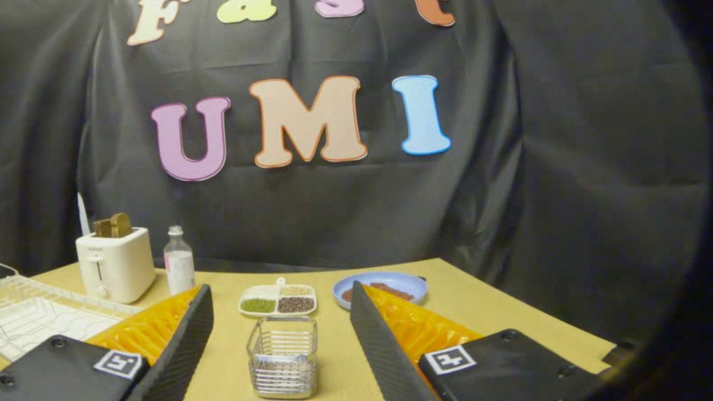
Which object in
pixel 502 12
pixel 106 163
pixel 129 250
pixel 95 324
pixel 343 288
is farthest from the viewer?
pixel 502 12

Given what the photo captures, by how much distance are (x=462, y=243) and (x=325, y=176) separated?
539 mm

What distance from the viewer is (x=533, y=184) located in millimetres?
930

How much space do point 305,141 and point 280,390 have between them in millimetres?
804

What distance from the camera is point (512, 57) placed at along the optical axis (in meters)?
0.925

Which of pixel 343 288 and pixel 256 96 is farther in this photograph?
pixel 256 96

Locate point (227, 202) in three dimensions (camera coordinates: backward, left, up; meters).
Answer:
(-0.902, 0.422, -0.014)

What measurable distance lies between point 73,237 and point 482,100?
5.156 ft

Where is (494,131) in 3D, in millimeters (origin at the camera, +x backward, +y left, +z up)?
(-952, -511, 261)

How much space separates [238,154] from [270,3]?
2.226 ft

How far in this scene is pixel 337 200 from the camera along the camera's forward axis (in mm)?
943

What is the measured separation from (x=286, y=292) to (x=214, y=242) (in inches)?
17.06

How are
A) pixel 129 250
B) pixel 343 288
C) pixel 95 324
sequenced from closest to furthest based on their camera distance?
pixel 95 324 → pixel 129 250 → pixel 343 288

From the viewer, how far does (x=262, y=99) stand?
2.855 ft

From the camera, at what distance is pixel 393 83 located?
0.923 meters

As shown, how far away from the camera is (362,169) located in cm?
94.0

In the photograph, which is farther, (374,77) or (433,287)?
(374,77)

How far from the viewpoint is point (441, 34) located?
3.047ft

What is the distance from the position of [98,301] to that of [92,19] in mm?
1238

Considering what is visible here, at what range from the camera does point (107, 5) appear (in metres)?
0.640

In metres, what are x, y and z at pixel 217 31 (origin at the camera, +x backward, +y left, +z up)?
(-0.811, 0.475, 0.709)

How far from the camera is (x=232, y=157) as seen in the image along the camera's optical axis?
88.3cm

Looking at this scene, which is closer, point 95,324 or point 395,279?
point 95,324
